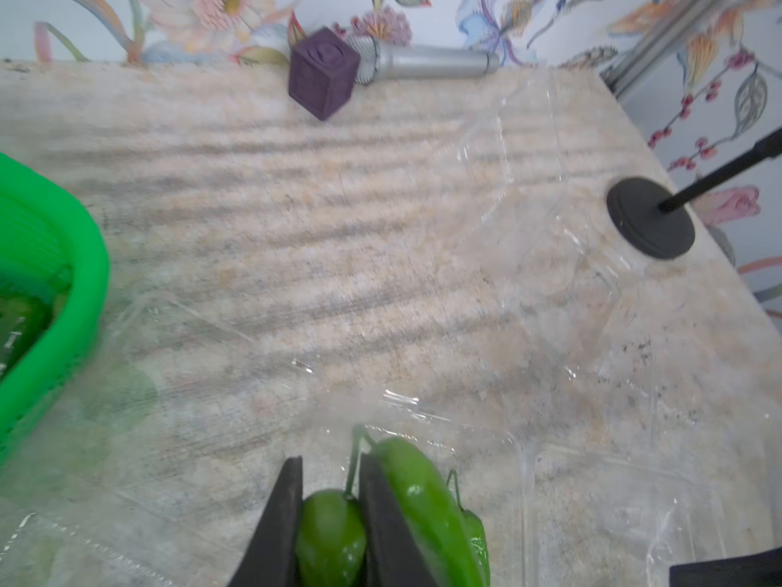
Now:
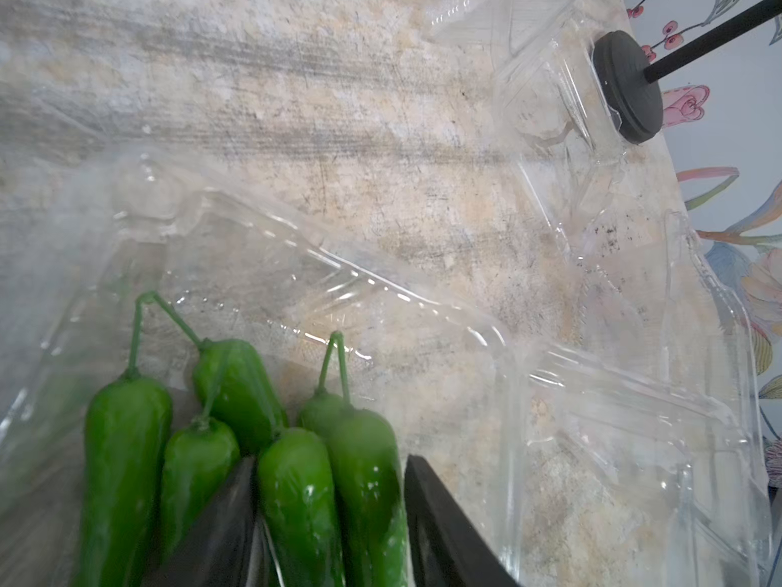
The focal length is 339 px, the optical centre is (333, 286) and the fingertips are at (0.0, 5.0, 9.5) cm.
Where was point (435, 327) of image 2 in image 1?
[475, 439]
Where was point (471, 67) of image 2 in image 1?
[489, 260]
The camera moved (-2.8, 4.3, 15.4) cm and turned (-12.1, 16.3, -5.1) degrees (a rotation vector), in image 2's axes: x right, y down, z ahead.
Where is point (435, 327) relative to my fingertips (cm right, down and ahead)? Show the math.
Same point in image 1: (475, 439)
Lens distortion: small
With the camera's turn undone = (475, 439) rotated by (12.1, -16.3, 5.1) degrees = (356, 358)
Disparity in x = 356 - 435 = -79 px
Pixels from centre = 356 - 333 = 23 px
Depth = (focal length × move right - pixels from centre × move ahead) / disparity = (339 × (-2.8) - 23 × 15.4) / (-79) = (-949.2 - 354.2) / (-79) = -1303.4 / (-79) = 16.5 cm
Right of the camera = (x - centre x) × depth / focal length = (435 - 333) × 16.5 / 339 = 5.0 cm
Down from the camera = (y - centre y) × depth / focal length = (327 - 286) × 16.5 / 339 = 2.0 cm
Offset = (right, down, depth) - fingertips = (5.0, 2.0, 16.5) - (0.0, 5.0, 9.5) = (5.0, -3.0, 7.0) cm
Would the fingertips close on that exact spot? no
